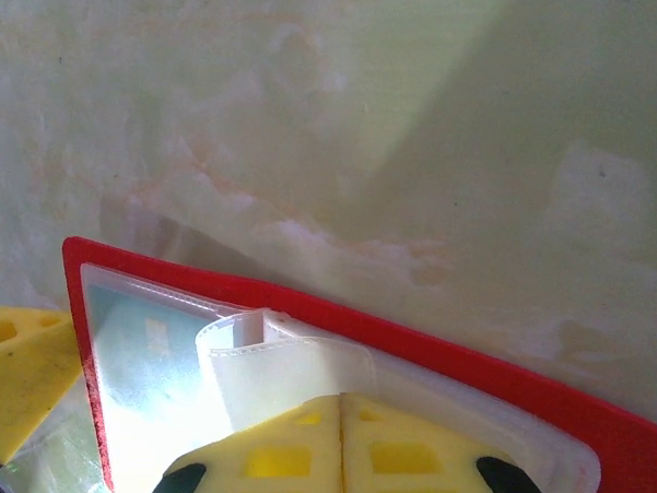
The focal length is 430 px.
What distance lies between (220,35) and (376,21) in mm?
42

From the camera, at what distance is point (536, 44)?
0.065 metres

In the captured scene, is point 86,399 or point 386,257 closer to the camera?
point 386,257

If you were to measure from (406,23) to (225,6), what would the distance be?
4.6 cm

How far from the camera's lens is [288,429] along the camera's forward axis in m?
0.074

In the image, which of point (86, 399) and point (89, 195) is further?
point (86, 399)

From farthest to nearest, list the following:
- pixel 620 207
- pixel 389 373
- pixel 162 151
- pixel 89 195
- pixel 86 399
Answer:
pixel 86 399 > pixel 89 195 > pixel 162 151 > pixel 389 373 > pixel 620 207

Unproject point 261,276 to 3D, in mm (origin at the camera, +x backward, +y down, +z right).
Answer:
(-111, 8, -17)

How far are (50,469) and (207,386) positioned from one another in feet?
0.699

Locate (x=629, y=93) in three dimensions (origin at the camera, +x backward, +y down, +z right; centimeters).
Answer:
(-6.0, -2.2, 4.3)

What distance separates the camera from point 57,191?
16.4cm

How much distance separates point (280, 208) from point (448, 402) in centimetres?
5.6

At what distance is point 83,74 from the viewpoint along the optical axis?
0.136 m

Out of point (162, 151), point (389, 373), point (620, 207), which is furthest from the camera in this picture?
point (162, 151)

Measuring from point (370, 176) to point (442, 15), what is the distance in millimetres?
31

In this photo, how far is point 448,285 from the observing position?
0.269ft

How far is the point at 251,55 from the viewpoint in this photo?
96mm

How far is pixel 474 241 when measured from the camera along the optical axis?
0.077 m

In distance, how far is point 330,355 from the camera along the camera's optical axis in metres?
0.093

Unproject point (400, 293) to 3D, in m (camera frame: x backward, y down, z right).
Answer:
(-0.089, 0.010, 0.015)

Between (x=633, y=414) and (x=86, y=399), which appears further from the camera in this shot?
(x=86, y=399)

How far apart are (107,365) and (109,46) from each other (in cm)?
9.7

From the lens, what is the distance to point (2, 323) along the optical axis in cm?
14.1
